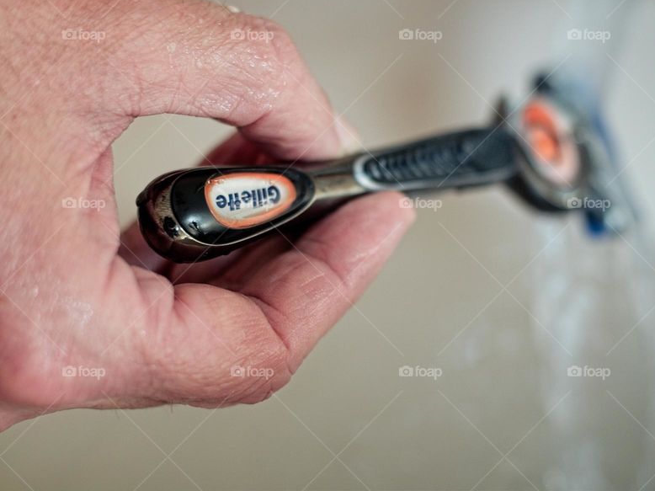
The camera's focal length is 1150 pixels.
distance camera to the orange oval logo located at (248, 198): 224 millimetres
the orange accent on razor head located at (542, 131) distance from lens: 307 millimetres
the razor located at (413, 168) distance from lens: 263 millimetres
